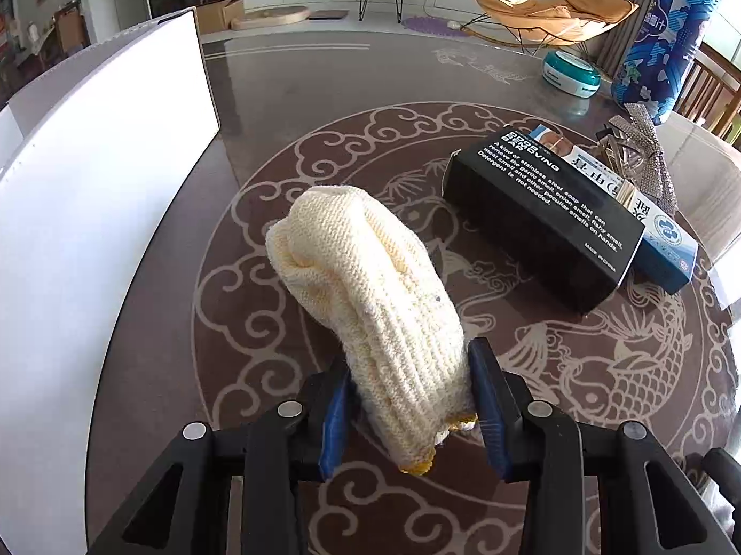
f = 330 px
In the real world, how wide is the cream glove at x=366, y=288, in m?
About 0.039 m
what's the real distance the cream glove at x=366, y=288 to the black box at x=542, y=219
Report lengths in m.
About 0.088 m
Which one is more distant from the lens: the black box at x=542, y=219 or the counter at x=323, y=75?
The counter
